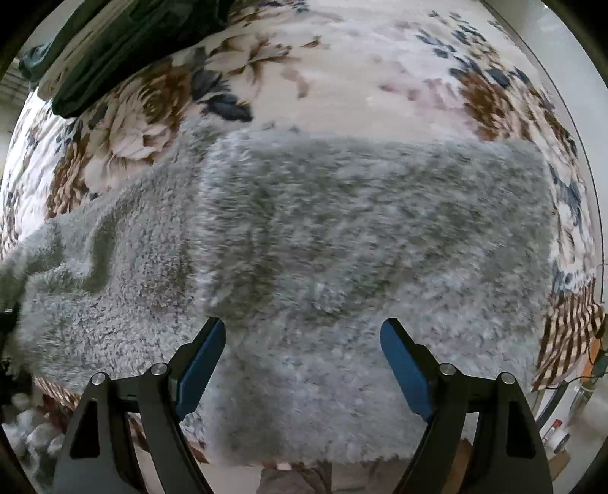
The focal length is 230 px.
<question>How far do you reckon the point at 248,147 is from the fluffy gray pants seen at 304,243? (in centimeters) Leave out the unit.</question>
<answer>7.5</answer>
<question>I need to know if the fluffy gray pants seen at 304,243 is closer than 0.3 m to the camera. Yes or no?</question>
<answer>yes</answer>
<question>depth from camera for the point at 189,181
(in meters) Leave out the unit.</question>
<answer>0.145</answer>
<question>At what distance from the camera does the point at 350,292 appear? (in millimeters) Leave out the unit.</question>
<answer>137</answer>
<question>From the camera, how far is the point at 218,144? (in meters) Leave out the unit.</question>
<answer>0.144</answer>
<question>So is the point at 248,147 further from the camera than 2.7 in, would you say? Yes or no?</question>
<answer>yes</answer>
